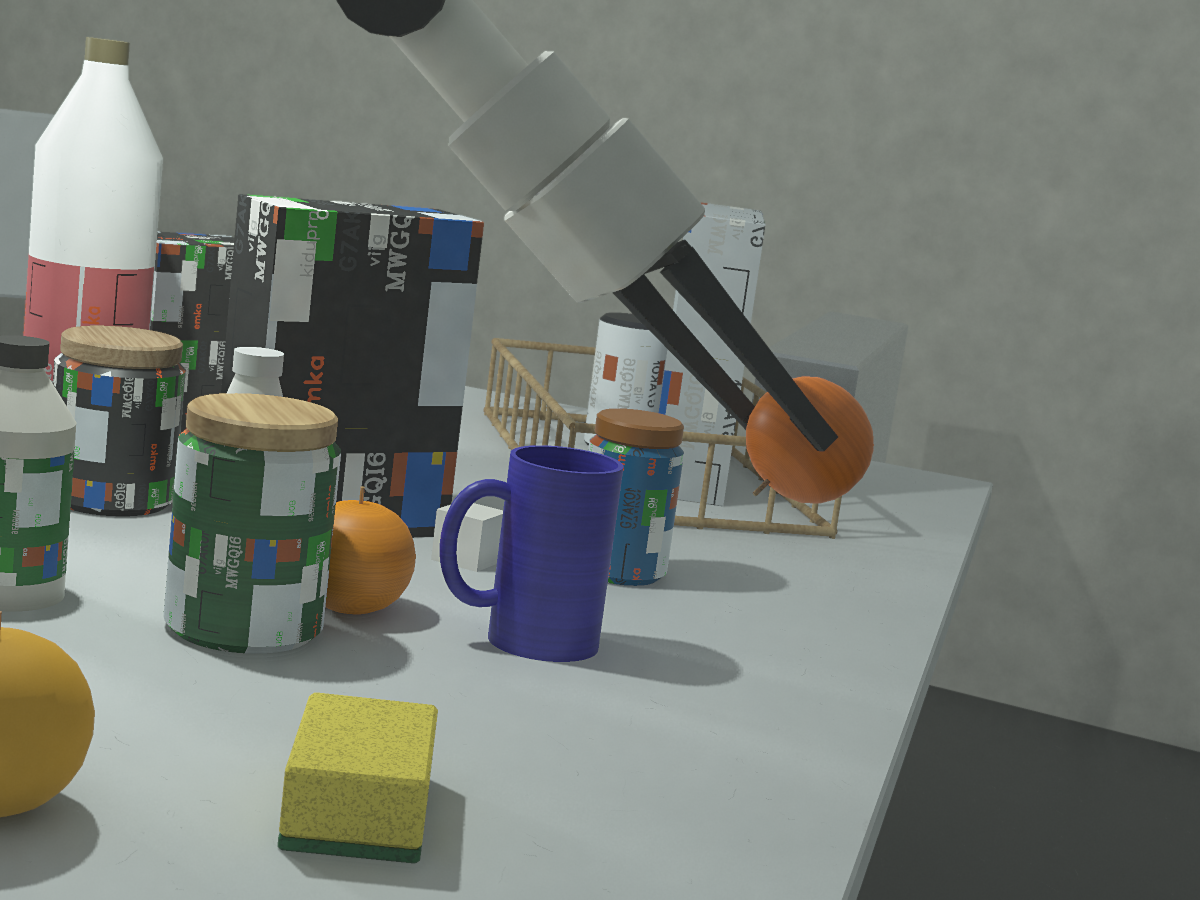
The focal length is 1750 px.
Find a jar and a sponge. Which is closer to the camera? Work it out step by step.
Jar: pixel (252, 523), depth: about 93.7 cm
Sponge: pixel (358, 778), depth: about 72.8 cm
Depths: 72.8 < 93.7
Answer: sponge
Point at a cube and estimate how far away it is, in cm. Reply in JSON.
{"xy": [473, 537], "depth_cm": 116.7}
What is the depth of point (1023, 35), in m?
2.996
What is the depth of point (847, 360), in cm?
200.6
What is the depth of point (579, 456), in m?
1.050
